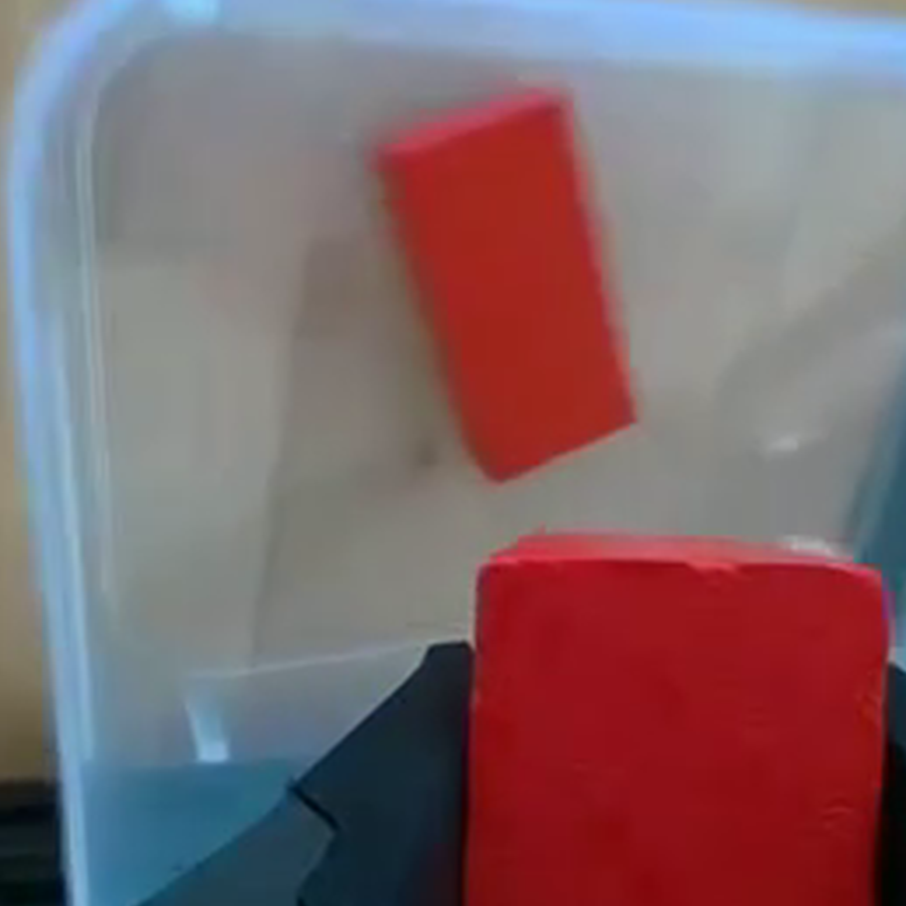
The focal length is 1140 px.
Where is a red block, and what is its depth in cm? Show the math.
Pixel: (683, 655)
Endpoints: (469, 741), (881, 764)
Size in the image = √((881 - 469)² + (764 - 741)²) = 413 px
True size ≈ 2.9 cm
Depth = focal length · true size / size in the image = 1140 · 2.9 / 413 = 8.0 cm
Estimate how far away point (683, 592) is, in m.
0.080
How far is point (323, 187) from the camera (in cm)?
18.9
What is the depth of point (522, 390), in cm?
20.6
